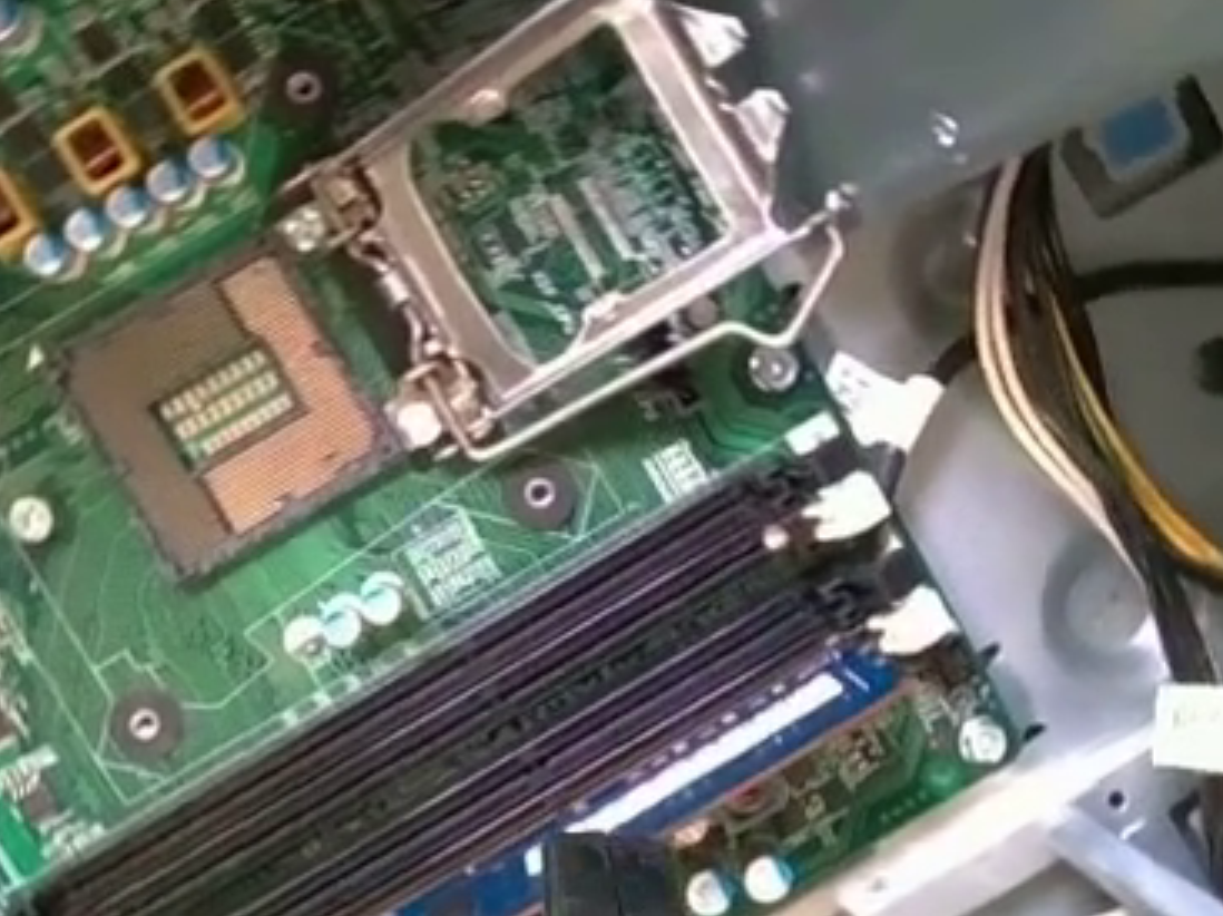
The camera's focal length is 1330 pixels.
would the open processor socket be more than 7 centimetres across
no
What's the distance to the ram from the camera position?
roughly 19.5 centimetres
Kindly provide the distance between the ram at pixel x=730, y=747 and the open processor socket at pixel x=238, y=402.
roughly 9.4 centimetres
